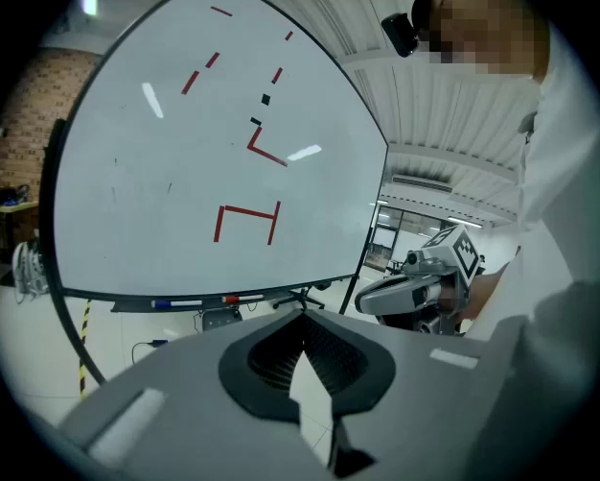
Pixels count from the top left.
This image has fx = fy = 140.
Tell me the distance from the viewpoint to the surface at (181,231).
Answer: Its depth is about 9.7 inches.
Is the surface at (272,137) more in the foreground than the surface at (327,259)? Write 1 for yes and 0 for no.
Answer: 1
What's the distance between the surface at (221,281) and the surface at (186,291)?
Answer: Just about 3.5 inches.
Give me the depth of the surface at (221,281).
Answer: 13.0 inches, roughly.
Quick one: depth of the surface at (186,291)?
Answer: Maybe 10.8 inches.
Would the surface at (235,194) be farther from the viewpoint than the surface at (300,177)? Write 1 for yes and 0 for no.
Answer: 0
